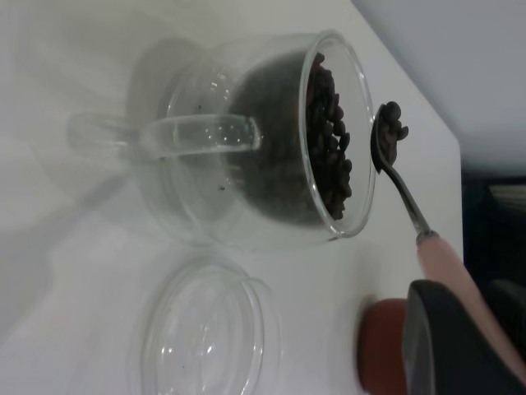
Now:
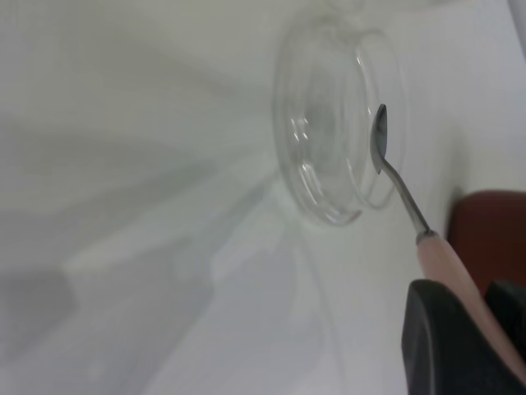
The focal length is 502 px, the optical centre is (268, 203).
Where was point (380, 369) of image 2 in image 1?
out of view
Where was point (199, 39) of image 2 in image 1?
[56, 374]
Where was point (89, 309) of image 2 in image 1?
out of view
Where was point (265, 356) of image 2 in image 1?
out of view
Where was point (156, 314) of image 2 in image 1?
out of view
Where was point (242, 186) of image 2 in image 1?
out of view
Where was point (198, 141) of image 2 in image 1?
out of view
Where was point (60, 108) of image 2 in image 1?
out of view
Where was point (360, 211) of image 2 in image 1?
out of view
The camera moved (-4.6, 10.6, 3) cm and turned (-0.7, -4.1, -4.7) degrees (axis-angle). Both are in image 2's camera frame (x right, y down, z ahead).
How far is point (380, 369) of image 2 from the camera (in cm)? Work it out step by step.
In image 1: out of view, so can't triangulate
Depth by eye: about 29.5 cm
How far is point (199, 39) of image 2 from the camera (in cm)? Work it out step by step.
In image 1: (56, 374)
Lens distortion: small
Corrected for the turn = (56, 374) rotated by (0.7, 4.1, 4.7) degrees = (85, 347)
Parallax in y = 347 - 39 = 308 px
Pixels from centre = 347 - 203 = 144 px
Depth = (focal length * move down - pixels from centre * move ahead) / parallax = (502 * 10.6 - 144 * 3) / 308 = (5321.2 - 432) / 308 = 4889.2 / 308 = 15.9 cm
